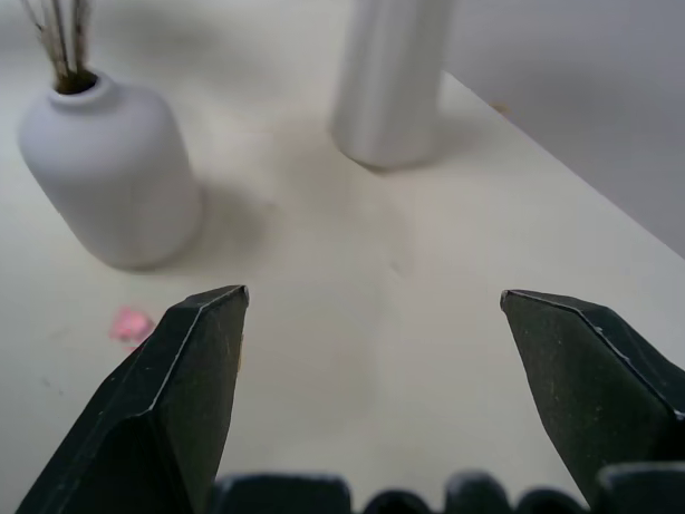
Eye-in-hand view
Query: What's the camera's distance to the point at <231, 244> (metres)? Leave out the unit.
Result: 0.266
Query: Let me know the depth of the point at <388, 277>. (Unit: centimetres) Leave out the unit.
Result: 26.2
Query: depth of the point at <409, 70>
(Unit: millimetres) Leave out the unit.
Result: 248
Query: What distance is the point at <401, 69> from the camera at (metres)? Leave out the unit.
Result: 0.247
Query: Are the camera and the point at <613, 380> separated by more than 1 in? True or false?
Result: True.
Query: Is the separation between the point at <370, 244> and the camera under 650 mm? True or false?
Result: True.
